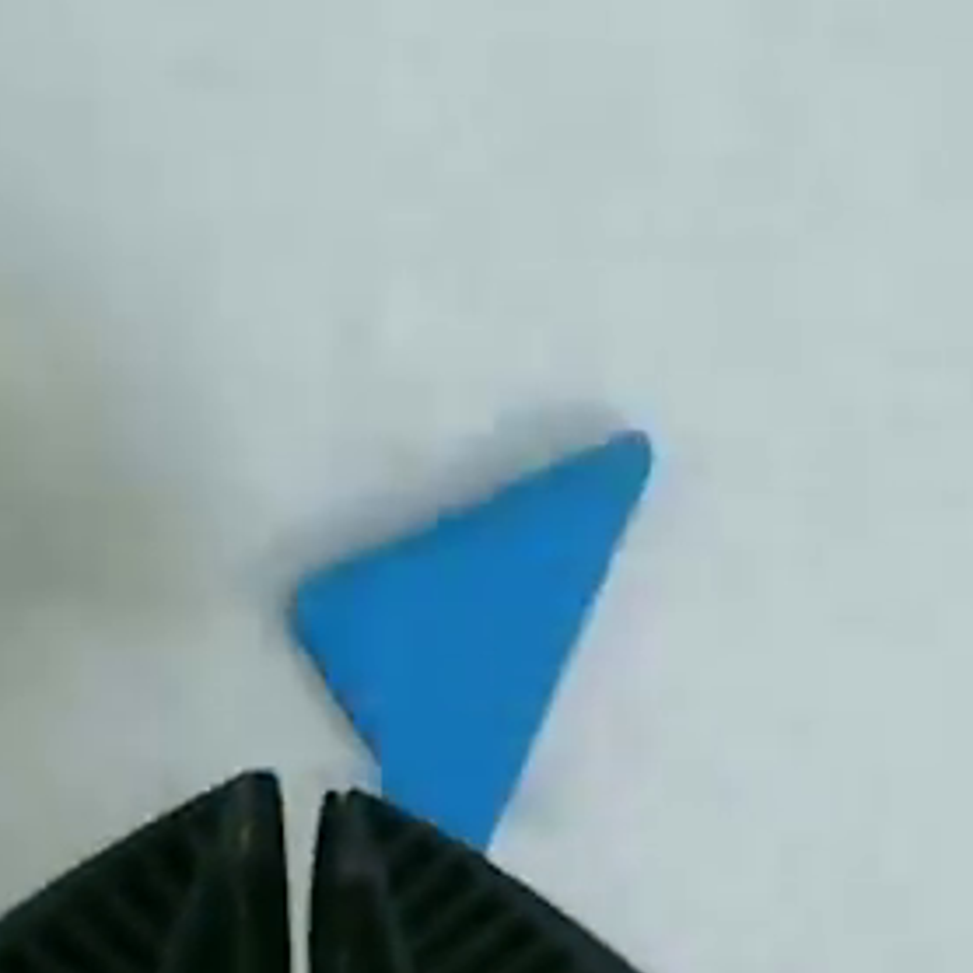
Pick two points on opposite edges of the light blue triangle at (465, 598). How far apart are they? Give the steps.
Physical span ≈ 2.1 cm
Opposite edges: (352, 549), (574, 646)
Span in pixels = √((574 - 352)² + (646 - 549)²) = 242 px
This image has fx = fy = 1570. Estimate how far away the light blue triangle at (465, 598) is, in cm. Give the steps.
Depth = focal length · physical span / span in pixels = 1570 · 2.1 / 242 = 13.6 cm
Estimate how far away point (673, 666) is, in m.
0.143
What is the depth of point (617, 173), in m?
0.123
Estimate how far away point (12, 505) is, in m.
0.140
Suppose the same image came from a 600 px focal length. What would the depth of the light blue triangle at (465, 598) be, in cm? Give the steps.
Depth = focal length · physical span / span in pixels = 600 · 2.1 / 242 = 5.2 cm
